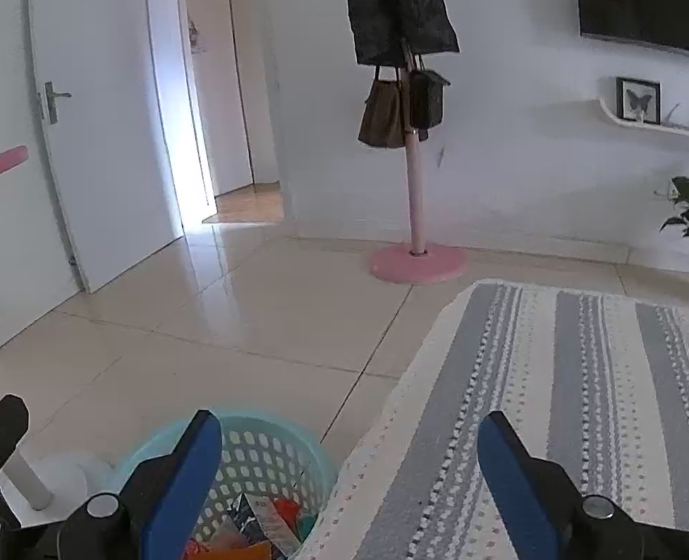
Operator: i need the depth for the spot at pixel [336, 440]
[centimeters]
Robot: 91
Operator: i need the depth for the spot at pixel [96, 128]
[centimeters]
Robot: 177
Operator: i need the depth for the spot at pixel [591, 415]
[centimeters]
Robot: 37
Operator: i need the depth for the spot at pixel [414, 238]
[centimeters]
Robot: 167
